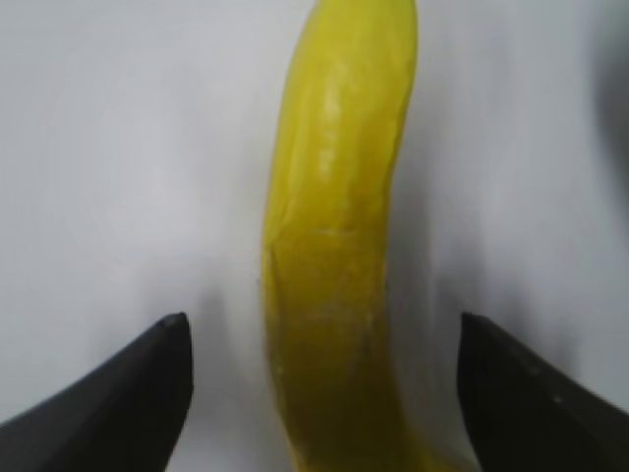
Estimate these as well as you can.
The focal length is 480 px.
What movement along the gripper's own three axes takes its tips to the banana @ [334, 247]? The TCP reaches the banana @ [334, 247] after a tool-frame translation of 2 millimeters to the right, 25 millimeters up and 7 millimeters forward.
